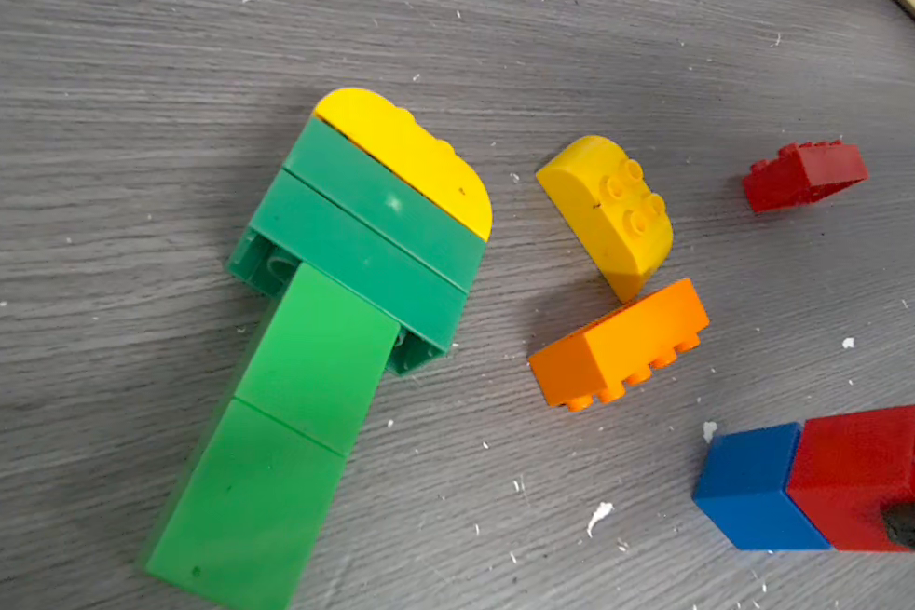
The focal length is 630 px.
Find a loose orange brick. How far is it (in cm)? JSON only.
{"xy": [621, 343], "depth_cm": 20.9}
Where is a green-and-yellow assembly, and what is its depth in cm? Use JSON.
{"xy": [331, 334], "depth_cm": 15.8}
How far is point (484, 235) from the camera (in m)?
0.191
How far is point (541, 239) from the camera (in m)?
0.250
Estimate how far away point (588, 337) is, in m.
0.203
